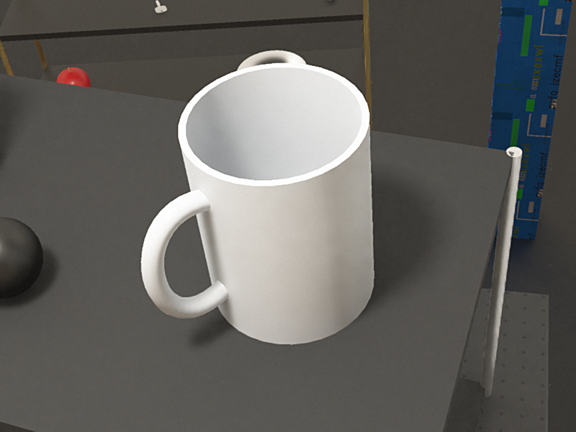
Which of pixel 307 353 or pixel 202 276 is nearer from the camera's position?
pixel 307 353

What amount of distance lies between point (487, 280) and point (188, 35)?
128.8cm

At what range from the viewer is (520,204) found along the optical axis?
6.533 ft

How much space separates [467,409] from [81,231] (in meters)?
0.333

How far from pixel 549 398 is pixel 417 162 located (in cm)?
137.1

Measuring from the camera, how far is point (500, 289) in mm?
608

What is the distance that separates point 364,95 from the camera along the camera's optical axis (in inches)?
71.86

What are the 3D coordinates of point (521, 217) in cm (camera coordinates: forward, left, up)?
(201.8, -52.2, -0.4)

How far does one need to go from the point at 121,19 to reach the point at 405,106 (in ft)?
3.142

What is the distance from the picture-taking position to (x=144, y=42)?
2.769m

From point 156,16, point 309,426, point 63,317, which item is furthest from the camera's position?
point 156,16

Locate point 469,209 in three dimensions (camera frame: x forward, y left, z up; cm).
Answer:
(49.8, -10.0, 0.4)

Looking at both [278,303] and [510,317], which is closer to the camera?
[278,303]

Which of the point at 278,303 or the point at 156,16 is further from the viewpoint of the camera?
the point at 156,16

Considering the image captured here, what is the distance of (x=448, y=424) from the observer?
0.672 m

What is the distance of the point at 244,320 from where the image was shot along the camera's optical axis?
441 millimetres

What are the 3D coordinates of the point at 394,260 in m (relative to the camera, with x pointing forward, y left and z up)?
(0.476, -0.056, -0.023)

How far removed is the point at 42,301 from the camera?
47.7cm

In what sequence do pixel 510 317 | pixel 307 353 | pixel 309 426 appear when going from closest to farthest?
1. pixel 309 426
2. pixel 307 353
3. pixel 510 317

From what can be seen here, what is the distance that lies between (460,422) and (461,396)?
23 mm

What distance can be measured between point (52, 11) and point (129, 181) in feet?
4.422

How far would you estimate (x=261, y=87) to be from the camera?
1.417ft

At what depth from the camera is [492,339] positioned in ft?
2.123
